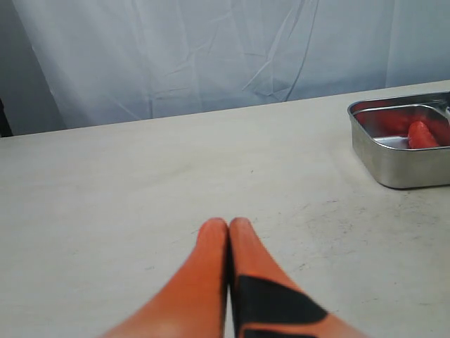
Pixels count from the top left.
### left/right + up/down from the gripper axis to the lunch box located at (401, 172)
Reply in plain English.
You'd move 212 mm right and 99 mm down.

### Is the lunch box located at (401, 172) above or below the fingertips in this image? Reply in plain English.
In the image, the lunch box located at (401, 172) is above the fingertips.

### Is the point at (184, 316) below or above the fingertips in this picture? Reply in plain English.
The point at (184, 316) appears below the fingertips in the picture.

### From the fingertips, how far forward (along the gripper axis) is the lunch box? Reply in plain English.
About 287 mm along the axis.

